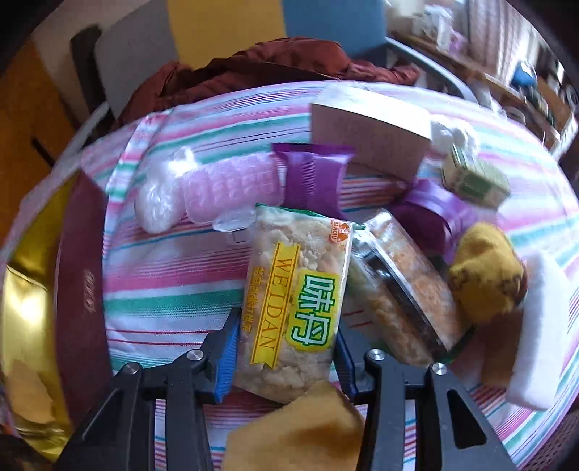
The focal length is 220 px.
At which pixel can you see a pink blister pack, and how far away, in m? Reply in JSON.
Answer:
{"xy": [232, 188], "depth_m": 0.142}

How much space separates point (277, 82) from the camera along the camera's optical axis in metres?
0.302

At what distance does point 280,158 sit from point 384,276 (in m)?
0.099

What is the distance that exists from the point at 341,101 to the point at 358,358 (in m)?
0.179

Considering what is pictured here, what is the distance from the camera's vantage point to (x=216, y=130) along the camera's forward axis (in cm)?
21.8

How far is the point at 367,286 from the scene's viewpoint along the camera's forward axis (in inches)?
4.53

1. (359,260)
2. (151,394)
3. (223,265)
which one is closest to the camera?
(151,394)

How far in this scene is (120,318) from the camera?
13.4 cm

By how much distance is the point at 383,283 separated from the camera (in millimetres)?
114

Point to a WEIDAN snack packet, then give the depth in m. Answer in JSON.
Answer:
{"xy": [297, 301], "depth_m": 0.100}

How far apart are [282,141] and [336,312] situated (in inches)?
6.74

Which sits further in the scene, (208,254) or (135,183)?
(135,183)

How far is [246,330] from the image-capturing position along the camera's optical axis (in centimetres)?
10.2

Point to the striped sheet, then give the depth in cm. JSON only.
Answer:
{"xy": [174, 275], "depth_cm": 14.7}

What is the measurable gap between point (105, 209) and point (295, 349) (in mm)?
245

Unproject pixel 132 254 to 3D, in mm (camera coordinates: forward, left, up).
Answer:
(158, 130, -1)

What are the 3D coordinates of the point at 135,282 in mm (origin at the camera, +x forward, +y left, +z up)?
(147, 118, -23)

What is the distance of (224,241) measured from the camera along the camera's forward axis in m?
0.154

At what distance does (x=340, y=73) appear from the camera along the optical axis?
0.316 metres

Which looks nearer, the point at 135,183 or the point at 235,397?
the point at 235,397
